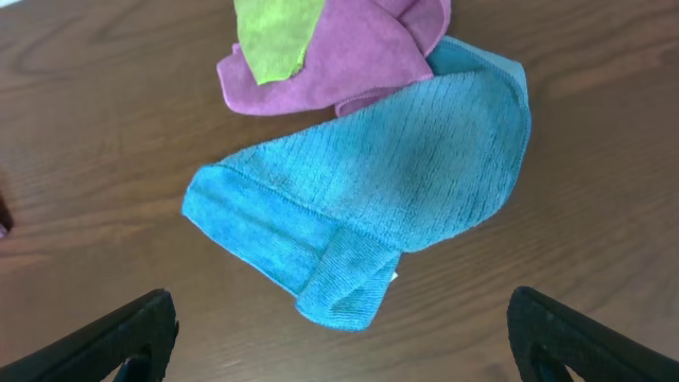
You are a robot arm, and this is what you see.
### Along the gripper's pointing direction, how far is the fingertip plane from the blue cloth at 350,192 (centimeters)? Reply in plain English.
The blue cloth at 350,192 lies ahead of the gripper tips, along the gripper axis, by 17.8 cm.

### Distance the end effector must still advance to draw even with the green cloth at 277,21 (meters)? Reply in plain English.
The forward offset of the green cloth at 277,21 from the gripper's fingertips along the gripper's axis is 0.283 m.

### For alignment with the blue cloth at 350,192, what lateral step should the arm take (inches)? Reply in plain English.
The TCP must translate sideways to align with the blue cloth at 350,192, by 0.4 in right.

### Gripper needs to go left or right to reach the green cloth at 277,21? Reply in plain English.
Relative to the end effector, the green cloth at 277,21 falls on the left.

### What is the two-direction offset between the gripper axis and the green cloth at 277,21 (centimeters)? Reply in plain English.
To center the green cloth at 277,21 on the tool axis, the gripper moves 5.7 cm left and 8.1 cm up.

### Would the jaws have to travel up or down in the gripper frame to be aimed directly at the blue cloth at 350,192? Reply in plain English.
For pointing at the blue cloth at 350,192, the required vertical shift in the gripper's frame is down.

